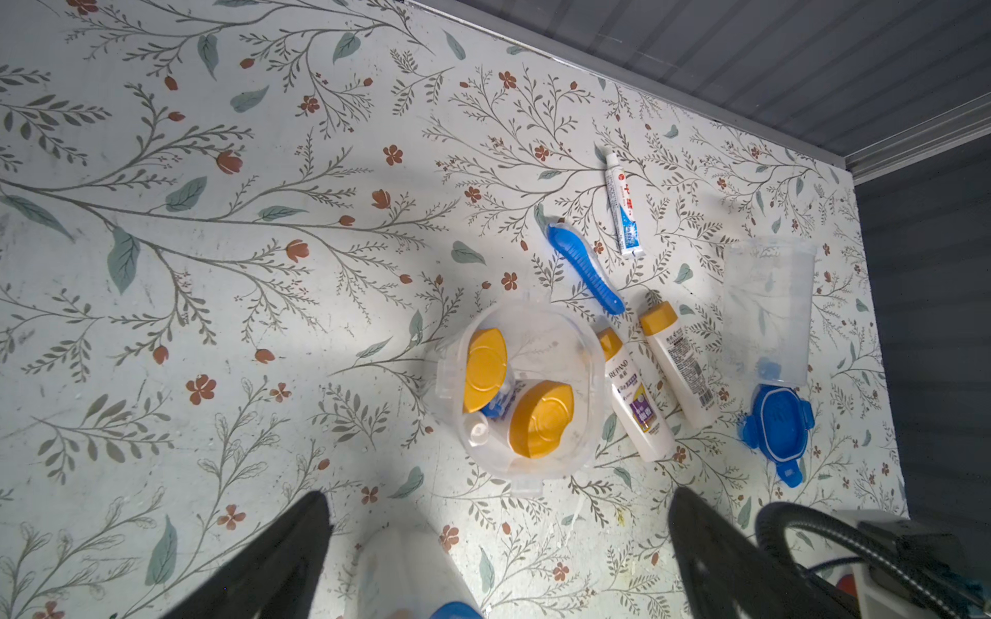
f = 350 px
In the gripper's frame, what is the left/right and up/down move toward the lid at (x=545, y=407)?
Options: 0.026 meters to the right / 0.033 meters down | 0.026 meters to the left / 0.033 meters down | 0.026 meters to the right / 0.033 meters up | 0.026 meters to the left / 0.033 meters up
0.026 meters to the right / 0.033 meters down
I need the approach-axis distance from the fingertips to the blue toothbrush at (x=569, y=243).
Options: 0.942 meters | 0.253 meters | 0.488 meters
0.253 meters
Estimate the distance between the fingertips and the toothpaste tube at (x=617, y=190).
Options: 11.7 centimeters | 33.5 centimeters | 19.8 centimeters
33.5 centimeters
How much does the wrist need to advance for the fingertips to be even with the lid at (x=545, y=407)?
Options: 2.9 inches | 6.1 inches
2.9 inches
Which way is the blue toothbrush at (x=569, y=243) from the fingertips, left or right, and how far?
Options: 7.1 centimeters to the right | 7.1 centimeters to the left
7.1 centimeters to the right
